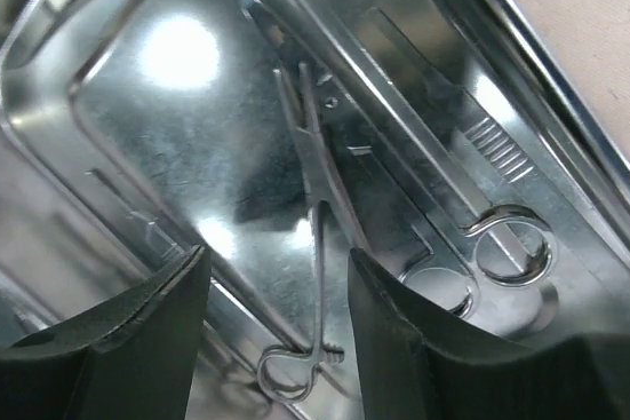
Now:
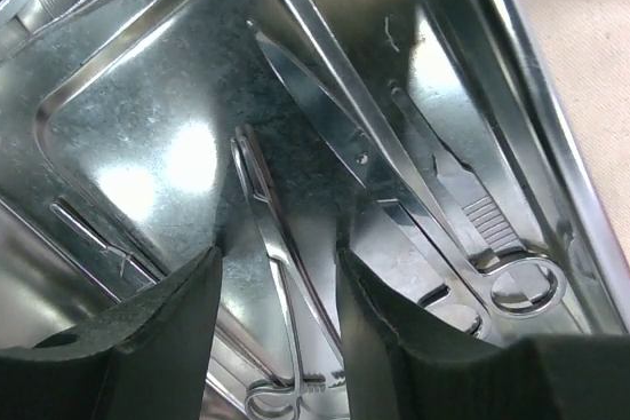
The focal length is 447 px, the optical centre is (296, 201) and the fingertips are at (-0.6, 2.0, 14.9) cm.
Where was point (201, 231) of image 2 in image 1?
[210, 187]
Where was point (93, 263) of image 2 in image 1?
[124, 231]
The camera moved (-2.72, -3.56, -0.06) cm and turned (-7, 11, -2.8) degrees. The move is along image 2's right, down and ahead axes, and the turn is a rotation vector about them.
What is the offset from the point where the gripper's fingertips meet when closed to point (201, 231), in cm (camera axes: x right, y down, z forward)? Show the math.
Match in image 1: (210, 187)
Lens distortion: small
Without the rotation = (210, 187) rotated by (7, -11, 2.8) degrees = (117, 123)
Parallax in y = 123 - 231 = -108 px
Pixels from centre = 123 - 201 = -78 px
Depth = (focal length * move down - pixels from centre * move ahead) / parallax = (447 * (-3.56) - (-78) * (-0.06)) / (-108) = (-1591.32 - 4.68) / (-108) = -1596 / (-108) = 14.8 cm
Right of the camera = (x - centre x) * depth / focal length = (201 - 296) * 14.8 / 447 = -3.1 cm
Down from the camera = (y - centre y) * depth / focal length = (231 - 201) * 14.8 / 447 = 1.0 cm
From the fingertips = (right, down, depth) - fingertips = (-3.1, 1.0, 14.8) - (-0.6, 2.0, 14.9) = (-2.5, -1.0, -0.1) cm
Between the fingers? maybe
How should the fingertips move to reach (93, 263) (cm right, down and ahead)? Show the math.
Match in image 1: (124, 231)
Lens distortion: small
Without the rotation = (124, 231) rotated by (7, -11, 2.8) degrees = (16, 165)
Parallax in y = 165 - 263 = -98 px
Pixels from centre = 165 - 201 = -36 px
Depth = (focal length * move down - pixels from centre * move ahead) / parallax = (447 * (-3.56) - (-36) * (-0.06)) / (-98) = (-1591.32 - 2.16) / (-98) = -1593.48 / (-98) = 16.3 cm
Right of the camera = (x - centre x) * depth / focal length = (93 - 296) * 16.3 / 447 = -7.4 cm
Down from the camera = (y - centre y) * depth / focal length = (263 - 201) * 16.3 / 447 = 2.3 cm
From the fingertips = (right, down, depth) - fingertips = (-7.4, 2.3, 16.3) - (-0.6, 2.0, 14.9) = (-6.8, 0.3, 1.4) cm
Between the fingers? no
